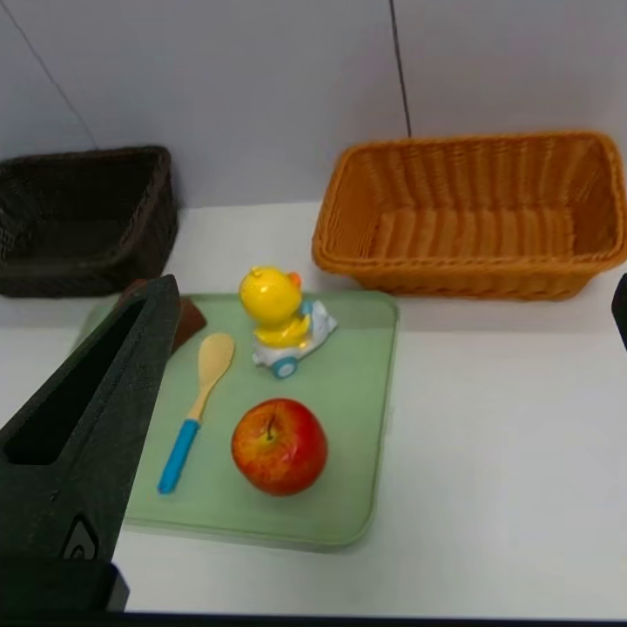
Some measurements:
The answer for where the red apple is vertically in the image relative to the yellow duck toy is down.
The translation of the red apple @ 277,434 that puts it where the spatula @ 215,351 is, in camera coordinates, is 8.4 cm left, 5.9 cm up and 14.4 cm forward.
The position of the red apple @ 277,434, relative to the blue handle @ 185,441 in the camera's left/right, up/down and forward/back directions, is 9.8 cm right, 2.3 cm up and 7.8 cm back.
